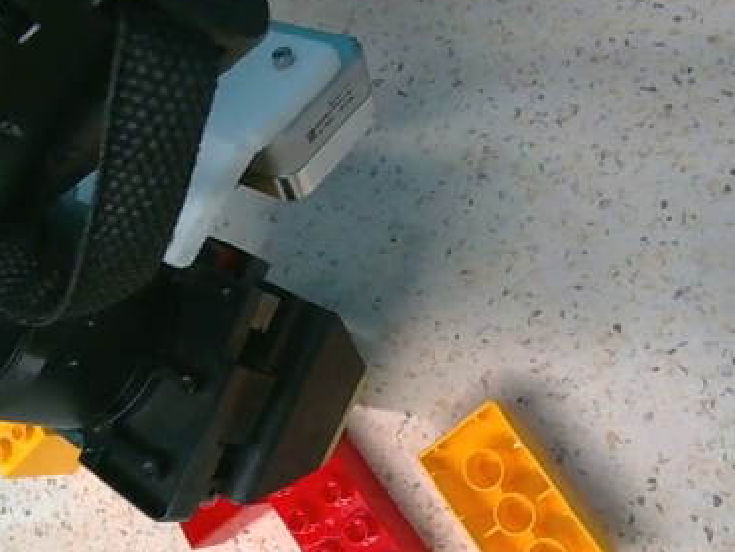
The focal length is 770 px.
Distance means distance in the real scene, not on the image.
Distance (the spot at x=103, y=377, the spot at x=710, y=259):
6.9 in
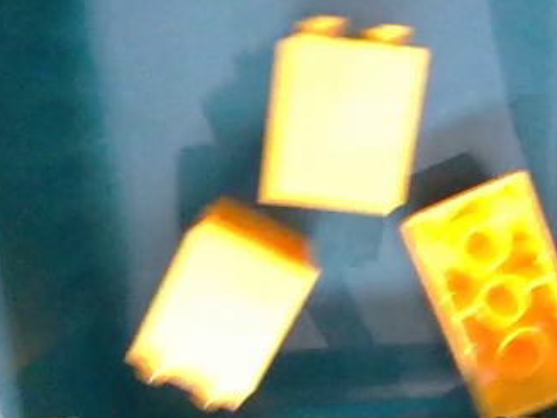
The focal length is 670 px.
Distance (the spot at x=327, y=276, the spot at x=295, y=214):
0.8 in
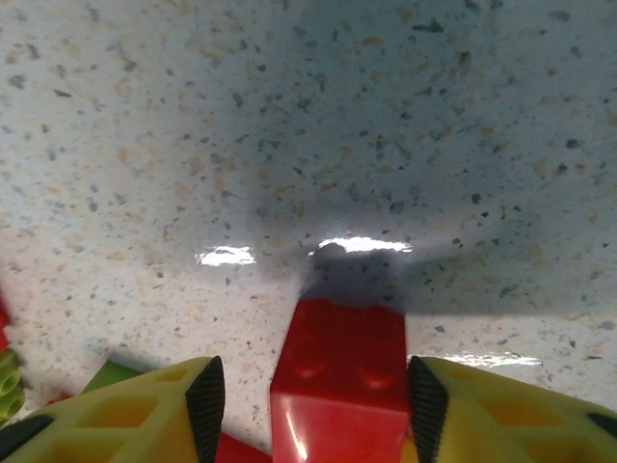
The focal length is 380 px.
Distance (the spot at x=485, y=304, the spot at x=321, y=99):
2.7 in
